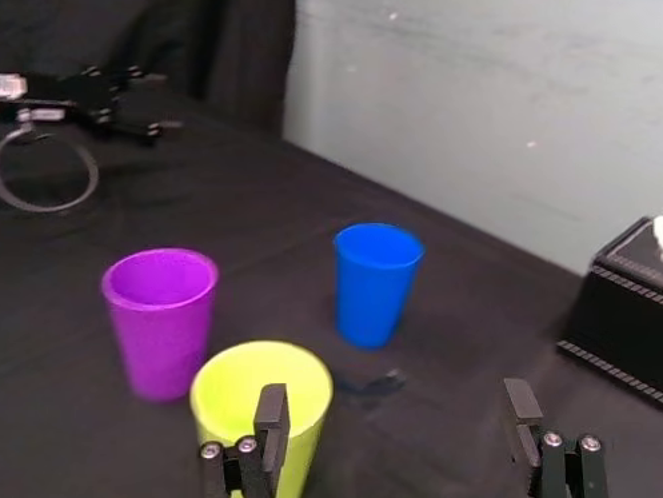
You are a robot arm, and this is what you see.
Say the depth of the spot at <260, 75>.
1.006 metres
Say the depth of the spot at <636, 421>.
0.369 metres
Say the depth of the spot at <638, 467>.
0.334 metres
